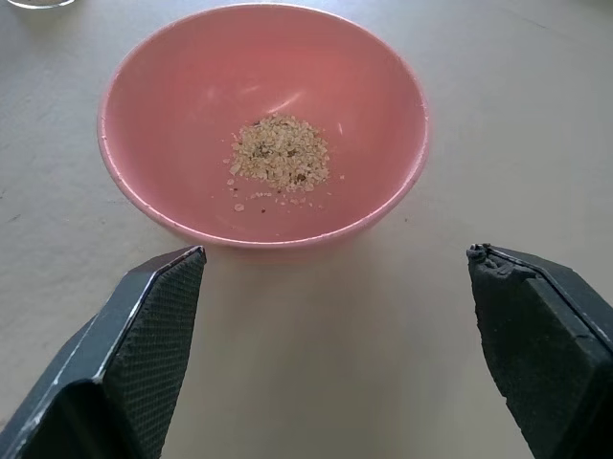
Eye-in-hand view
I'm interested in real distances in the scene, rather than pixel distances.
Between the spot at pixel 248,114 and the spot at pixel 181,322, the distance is 15.6 centimetres.
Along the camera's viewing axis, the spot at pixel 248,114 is 21.2 centimetres out.
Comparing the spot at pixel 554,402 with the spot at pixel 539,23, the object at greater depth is the spot at pixel 539,23.
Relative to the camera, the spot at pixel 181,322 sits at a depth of 8.4 centimetres.
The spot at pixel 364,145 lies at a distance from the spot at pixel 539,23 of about 23.1 centimetres.
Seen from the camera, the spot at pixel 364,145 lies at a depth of 19.3 centimetres.
